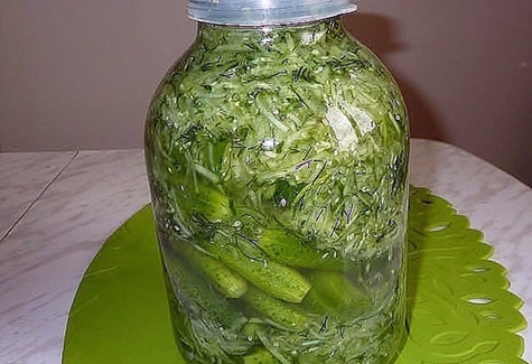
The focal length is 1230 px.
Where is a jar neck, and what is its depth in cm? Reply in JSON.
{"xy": [270, 34], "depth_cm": 72.1}
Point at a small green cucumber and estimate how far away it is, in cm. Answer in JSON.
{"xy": [262, 272], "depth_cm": 72.4}
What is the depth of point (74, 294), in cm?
91.0
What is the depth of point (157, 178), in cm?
76.3
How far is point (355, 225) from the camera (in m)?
0.733
